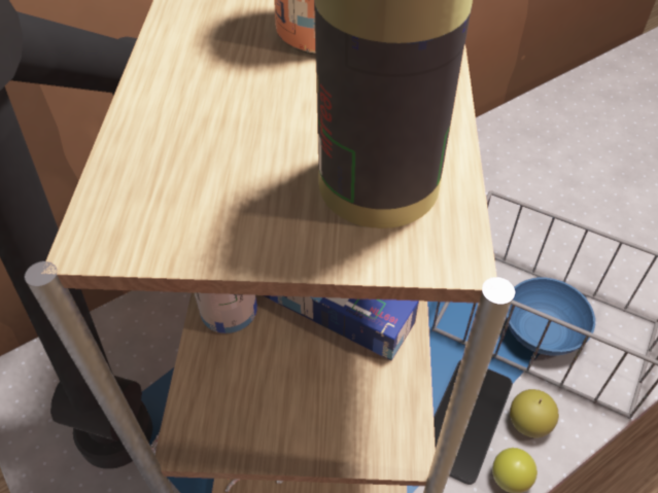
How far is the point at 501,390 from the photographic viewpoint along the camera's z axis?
0.875m

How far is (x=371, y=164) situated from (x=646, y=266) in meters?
0.841

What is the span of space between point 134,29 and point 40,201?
43.6cm

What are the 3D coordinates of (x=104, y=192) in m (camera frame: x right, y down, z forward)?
(-0.125, -0.030, 0.376)

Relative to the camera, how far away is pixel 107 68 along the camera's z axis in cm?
60.5

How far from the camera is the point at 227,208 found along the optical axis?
0.368 meters

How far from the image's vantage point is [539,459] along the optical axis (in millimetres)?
823

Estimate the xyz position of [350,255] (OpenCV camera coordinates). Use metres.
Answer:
(0.011, 0.005, 0.346)

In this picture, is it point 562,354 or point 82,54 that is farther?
point 562,354

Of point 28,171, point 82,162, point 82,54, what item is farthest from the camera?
point 82,162

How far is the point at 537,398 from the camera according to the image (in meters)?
0.816

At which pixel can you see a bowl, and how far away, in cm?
(554, 305), 95.6 cm

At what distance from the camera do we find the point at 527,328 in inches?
37.03

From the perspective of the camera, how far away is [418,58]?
0.277 meters

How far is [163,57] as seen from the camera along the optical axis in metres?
0.458

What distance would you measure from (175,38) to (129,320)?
1.894 ft

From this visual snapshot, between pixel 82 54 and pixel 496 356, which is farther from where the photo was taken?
pixel 496 356

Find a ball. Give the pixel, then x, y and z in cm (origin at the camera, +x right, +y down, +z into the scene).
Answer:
[514, 470], at (21.4, 26.0, 76.5)

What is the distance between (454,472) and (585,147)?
0.670 meters
